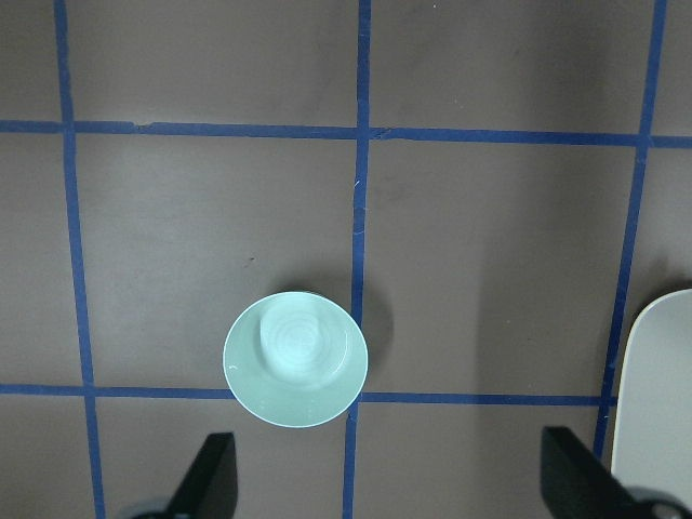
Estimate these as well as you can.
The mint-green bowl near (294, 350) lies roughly 0.298 m from the fingertips.
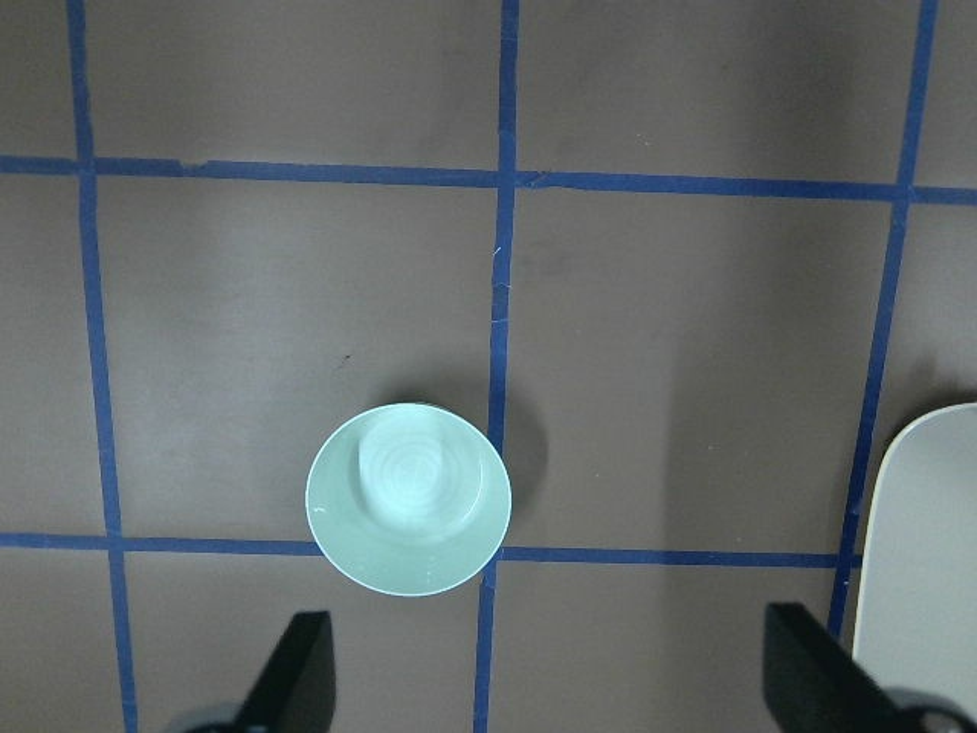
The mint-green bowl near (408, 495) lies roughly 0.299 m from the fingertips.
